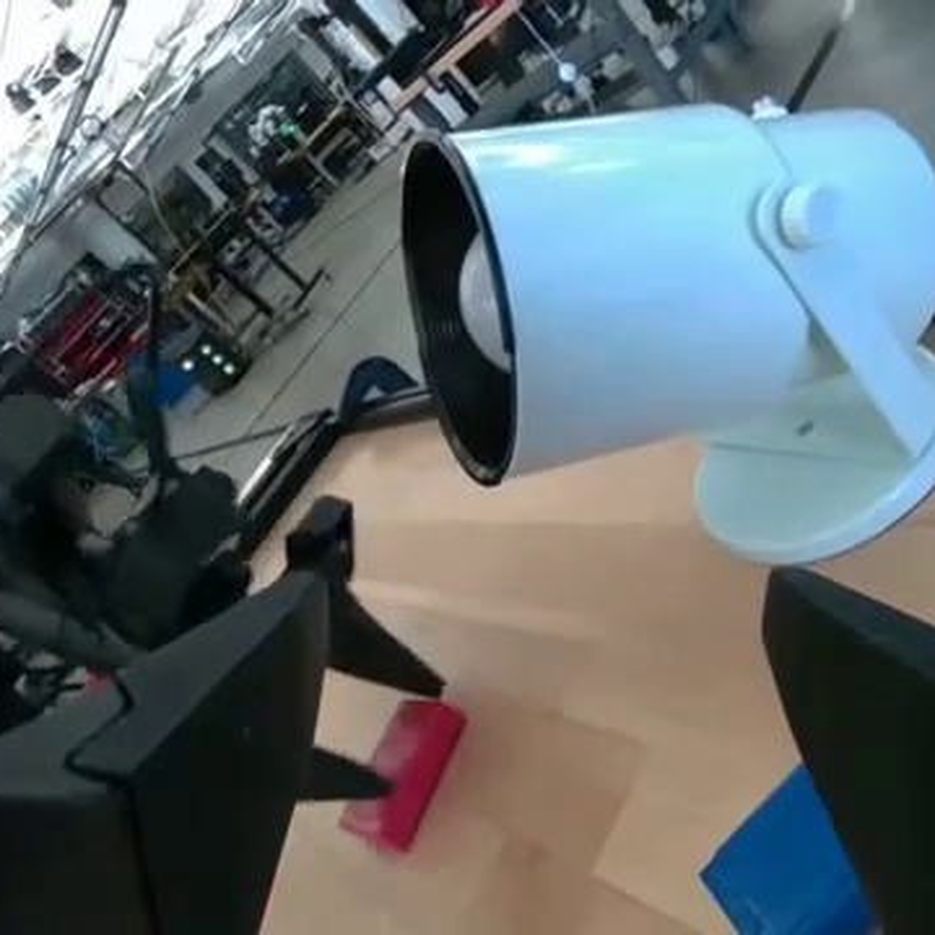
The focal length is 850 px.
Please say whether the blue block @ 777,873 lies to the right of the robot's hand.
Yes.
Along the line the hand is pointing, how far ahead of the fingertips does the blue block @ 777,873 lie in inches? A rough figure will do. Number only.
3
